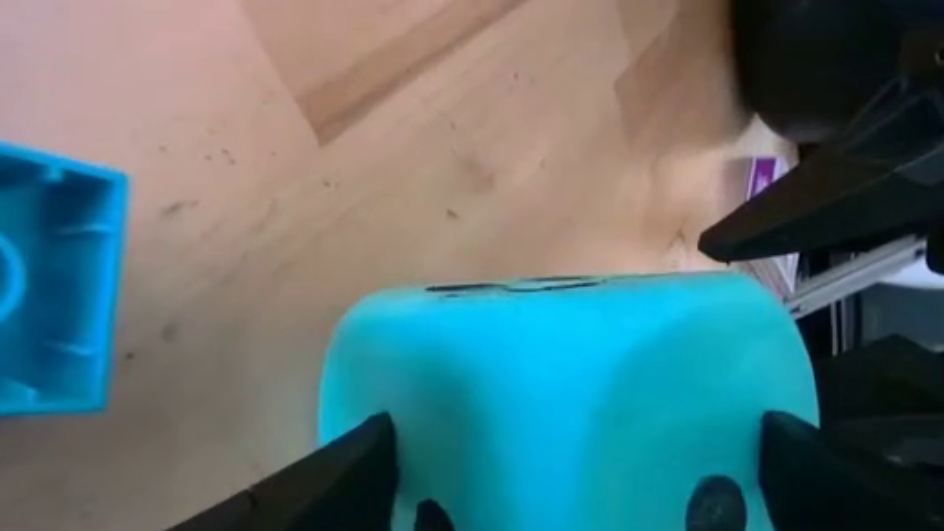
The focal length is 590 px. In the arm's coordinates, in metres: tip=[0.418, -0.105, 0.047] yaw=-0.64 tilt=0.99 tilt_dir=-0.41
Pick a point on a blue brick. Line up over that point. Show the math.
Blue brick: at (33, 207)
Spot straight below the gripper: (582, 436)
Offset right in the picture ~ -0.065 m
Offset up in the picture ~ 0.040 m
Picture right, in the arm's axes = (cos(yaw), sin(yaw)) = (cos(-0.64), sin(-0.64)) = (0.802, -0.597)
Picture up, in the arm's axes = (-sin(yaw), cos(yaw)) = (0.597, 0.802)
Move = offset right * picture right + offset up * picture up = -0.065 * (0.802, -0.597) + 0.040 * (0.597, 0.802) = (-0.028, 0.071) m
Target = tip + move = (0.418, -0.105) + (-0.028, 0.071) = (0.390, -0.034) m
Distance to move = sqrt((-0.028)**2 + 0.071**2) = 0.076 m
Lined up to begin with (within 0.02 m)? 0.076 >= 0.02, so no
